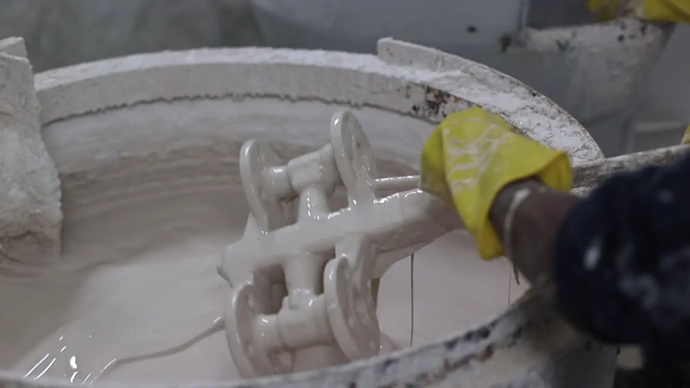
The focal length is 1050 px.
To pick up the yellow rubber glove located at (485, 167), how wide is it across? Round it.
Around 5 in, I'd say.
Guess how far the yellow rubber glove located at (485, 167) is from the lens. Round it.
Approximately 39 in.
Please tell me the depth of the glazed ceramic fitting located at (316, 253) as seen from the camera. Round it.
About 47 in from the camera.
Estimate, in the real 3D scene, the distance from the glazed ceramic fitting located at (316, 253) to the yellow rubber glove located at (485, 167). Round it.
They're about 11 in apart.
